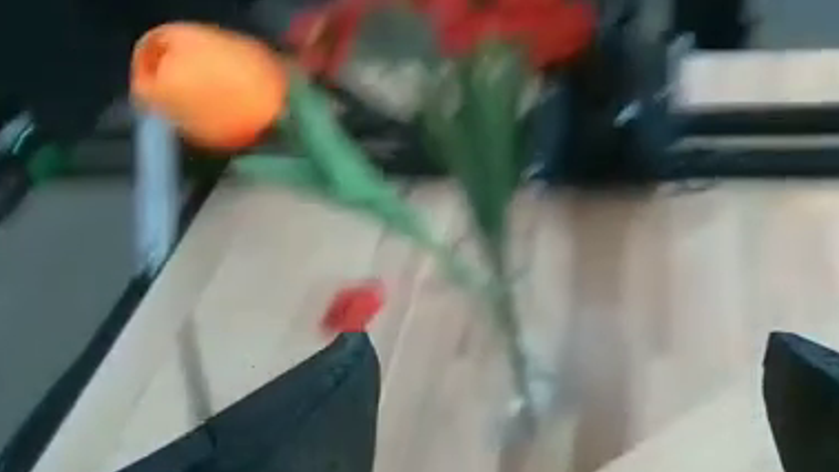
Planning a pinch grasp on the orange tulip: how wide is it?
4.7cm.
Between the red bloom @ (357, 302) and the orange tulip, which is nearer the lens?
The orange tulip.
Distance from the red bloom @ (357, 302) to the orange tulip @ (209, 78)?
34.4cm.
